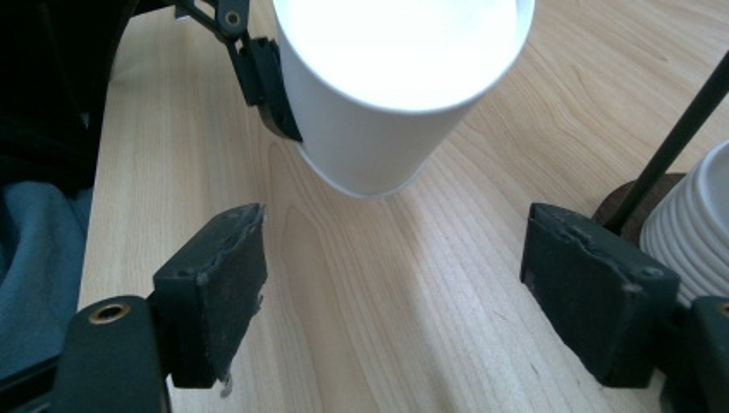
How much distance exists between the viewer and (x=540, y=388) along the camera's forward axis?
0.510 ft

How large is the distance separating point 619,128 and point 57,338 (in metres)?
0.349

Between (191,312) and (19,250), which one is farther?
(19,250)

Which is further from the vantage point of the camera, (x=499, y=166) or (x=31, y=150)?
(x=31, y=150)

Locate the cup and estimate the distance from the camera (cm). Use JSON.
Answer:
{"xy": [379, 104], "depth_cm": 8.9}

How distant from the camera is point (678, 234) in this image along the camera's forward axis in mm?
146

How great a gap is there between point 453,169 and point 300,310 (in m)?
0.122

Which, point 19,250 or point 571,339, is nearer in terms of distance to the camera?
point 571,339

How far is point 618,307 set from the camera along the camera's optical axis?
0.220 ft

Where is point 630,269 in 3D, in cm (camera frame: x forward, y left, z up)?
(6.7, -4.8, -1.1)

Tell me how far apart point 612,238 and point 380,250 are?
132 mm

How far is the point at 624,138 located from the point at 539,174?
63 millimetres

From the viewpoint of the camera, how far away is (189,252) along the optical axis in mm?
74

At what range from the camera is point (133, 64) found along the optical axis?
34.5 cm

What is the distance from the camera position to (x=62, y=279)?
22.0cm

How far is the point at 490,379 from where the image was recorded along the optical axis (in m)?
0.160

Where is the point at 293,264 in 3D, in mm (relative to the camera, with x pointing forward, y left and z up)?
(203, 38, -31)

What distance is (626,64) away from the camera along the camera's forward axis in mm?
268
